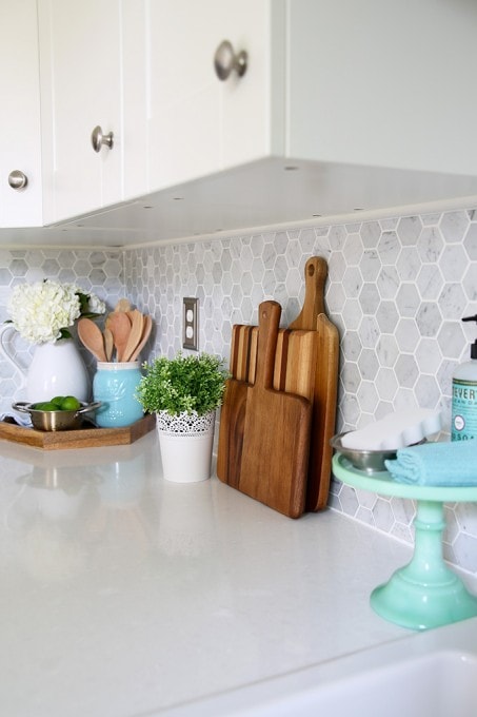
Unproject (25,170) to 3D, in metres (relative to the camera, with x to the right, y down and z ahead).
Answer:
(-0.44, -0.39, 1.52)

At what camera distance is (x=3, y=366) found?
210cm

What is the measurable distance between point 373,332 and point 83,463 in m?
0.79

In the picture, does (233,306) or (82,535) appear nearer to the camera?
(82,535)

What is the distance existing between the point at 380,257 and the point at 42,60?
77 centimetres

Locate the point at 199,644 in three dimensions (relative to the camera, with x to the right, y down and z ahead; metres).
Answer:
(-0.04, 0.33, 0.85)

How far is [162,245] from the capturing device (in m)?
1.99

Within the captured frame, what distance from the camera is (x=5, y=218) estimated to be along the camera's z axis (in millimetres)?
1544

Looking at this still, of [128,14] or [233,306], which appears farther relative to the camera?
[233,306]

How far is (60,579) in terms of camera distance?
1.03 m

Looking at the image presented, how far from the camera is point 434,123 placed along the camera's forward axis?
77 centimetres

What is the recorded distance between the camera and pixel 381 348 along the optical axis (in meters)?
1.18

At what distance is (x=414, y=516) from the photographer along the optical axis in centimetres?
112

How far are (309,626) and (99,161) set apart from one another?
2.39 feet

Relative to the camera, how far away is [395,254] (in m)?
1.14

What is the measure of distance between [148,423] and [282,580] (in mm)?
995

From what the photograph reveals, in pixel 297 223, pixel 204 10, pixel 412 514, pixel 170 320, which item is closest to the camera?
pixel 204 10

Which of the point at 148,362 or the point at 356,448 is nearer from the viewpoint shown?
the point at 356,448

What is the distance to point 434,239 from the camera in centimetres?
106

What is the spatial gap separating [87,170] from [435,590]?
2.65 feet

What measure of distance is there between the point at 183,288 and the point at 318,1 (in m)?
1.23

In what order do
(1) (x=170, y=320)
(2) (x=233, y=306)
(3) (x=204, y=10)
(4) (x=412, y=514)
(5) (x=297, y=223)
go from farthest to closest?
(1) (x=170, y=320) > (2) (x=233, y=306) > (5) (x=297, y=223) > (4) (x=412, y=514) > (3) (x=204, y=10)

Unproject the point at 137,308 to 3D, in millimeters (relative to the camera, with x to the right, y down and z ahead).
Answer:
(-296, -146, 2174)
